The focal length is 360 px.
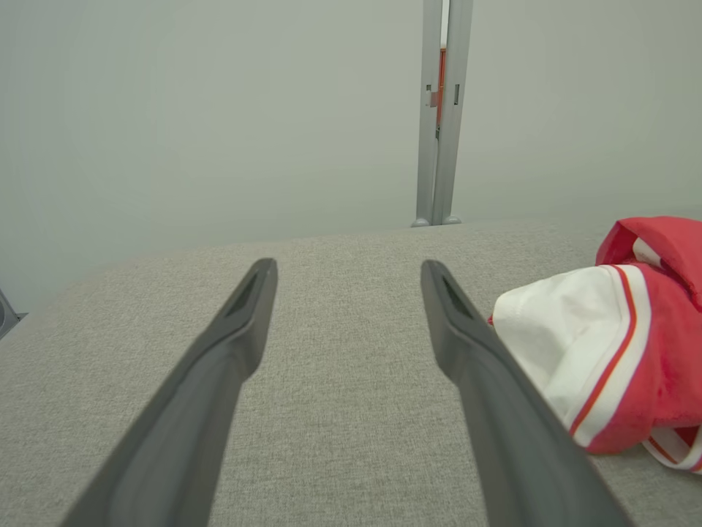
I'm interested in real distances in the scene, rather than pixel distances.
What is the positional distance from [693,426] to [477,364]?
0.632ft

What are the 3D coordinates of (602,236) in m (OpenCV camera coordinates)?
(0.283, -0.031, 0.403)

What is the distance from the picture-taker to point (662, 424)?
0.17 m

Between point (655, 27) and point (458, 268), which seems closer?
point (458, 268)

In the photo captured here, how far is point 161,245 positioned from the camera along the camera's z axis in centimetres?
74.6

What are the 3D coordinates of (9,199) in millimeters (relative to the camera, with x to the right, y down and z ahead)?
(-691, -129, 668)

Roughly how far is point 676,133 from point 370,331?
0.82m

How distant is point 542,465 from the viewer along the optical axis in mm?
58

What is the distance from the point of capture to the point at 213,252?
42.3 cm

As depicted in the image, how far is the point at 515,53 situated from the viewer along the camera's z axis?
1.991 feet

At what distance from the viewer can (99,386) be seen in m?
0.26

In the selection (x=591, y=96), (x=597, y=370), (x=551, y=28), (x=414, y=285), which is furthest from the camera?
(x=591, y=96)

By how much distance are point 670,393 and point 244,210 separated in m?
0.69

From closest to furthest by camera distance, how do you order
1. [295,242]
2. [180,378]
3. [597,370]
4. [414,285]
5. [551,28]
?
[180,378] → [597,370] → [414,285] → [295,242] → [551,28]

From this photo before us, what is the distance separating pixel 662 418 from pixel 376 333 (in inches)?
6.68

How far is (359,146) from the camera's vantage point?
67.2cm

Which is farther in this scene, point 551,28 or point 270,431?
point 551,28

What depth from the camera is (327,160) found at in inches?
26.81

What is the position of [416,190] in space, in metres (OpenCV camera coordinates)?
(0.134, -0.150, 0.729)

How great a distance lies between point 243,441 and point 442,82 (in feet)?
2.10

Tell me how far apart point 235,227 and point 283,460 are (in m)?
0.60

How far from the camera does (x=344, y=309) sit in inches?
12.06
